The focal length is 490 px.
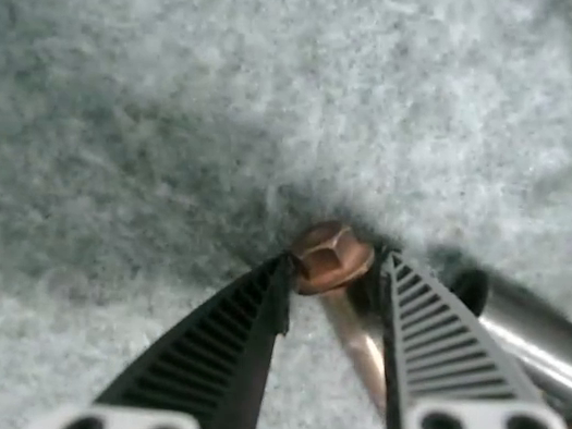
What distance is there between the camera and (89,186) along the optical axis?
13.7cm

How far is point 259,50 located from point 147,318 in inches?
3.23

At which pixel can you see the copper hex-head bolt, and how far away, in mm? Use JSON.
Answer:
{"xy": [330, 257], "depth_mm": 123}

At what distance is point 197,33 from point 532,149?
0.094 m

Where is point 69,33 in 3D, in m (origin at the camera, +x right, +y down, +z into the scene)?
(-0.056, -0.047, 0.128)

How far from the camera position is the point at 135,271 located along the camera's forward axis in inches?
5.59

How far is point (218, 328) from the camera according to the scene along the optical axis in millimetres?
104

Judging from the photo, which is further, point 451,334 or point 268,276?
point 268,276

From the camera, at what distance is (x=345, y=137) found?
5.19 inches

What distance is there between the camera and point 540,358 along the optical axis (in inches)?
5.26

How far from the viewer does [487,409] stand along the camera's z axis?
7.5 cm

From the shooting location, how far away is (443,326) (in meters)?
0.096

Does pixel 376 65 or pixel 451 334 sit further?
pixel 376 65

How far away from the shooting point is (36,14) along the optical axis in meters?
0.127

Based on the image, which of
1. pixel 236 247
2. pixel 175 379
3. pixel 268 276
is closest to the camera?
pixel 175 379

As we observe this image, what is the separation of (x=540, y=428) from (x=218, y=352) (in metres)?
0.058

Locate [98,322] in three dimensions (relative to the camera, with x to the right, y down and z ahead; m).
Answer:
(-0.054, 0.031, 0.146)
